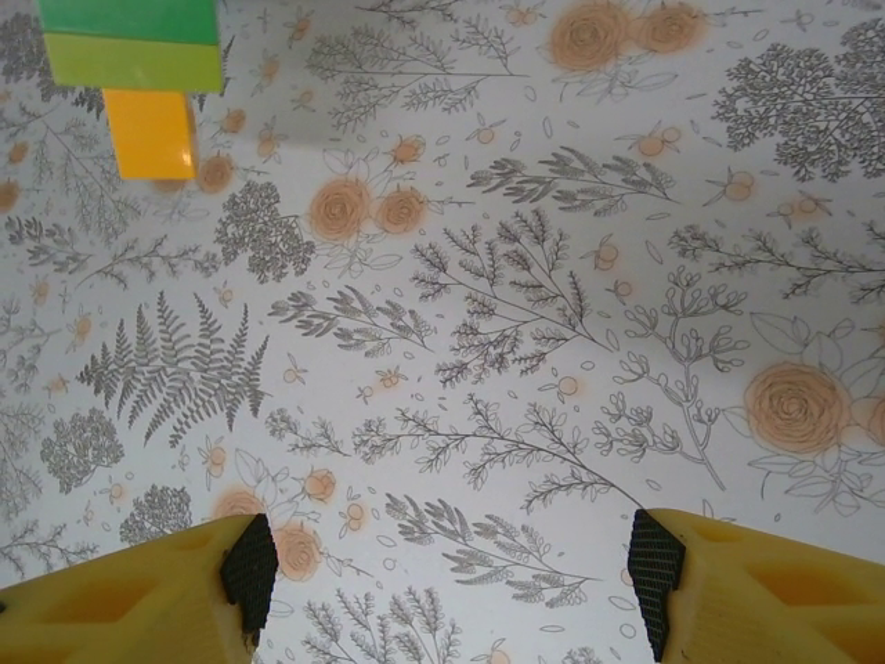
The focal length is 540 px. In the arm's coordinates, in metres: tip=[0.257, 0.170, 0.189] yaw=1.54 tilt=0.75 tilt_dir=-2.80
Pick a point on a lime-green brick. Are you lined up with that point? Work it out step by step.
Lime-green brick: pixel (80, 61)
Spot straight below the gripper: (572, 492)
Offset right in the picture ≈ -0.159 m
Offset up in the picture ≈ 0.169 m
Picture right, in the arm's axes = (cos(yaw), sin(yaw)) = (cos(1.54), sin(1.54)) = (0.031, 1.000)
Picture up, in the arm's axes = (-sin(yaw), cos(yaw)) = (-1.000, 0.031)
Move = offset right · picture right + offset up · picture up = -0.159 · (0.031, 1.000) + 0.169 · (-1.000, 0.031) = (-0.174, -0.154) m
Goal = tip + move = (0.257, 0.170) + (-0.174, -0.154) = (0.083, 0.016) m
Distance to move = √((-0.174)² + (-0.154)²) = 0.232 m
Lined up (within 0.02 m)? 0.232 ≥ 0.02, so no
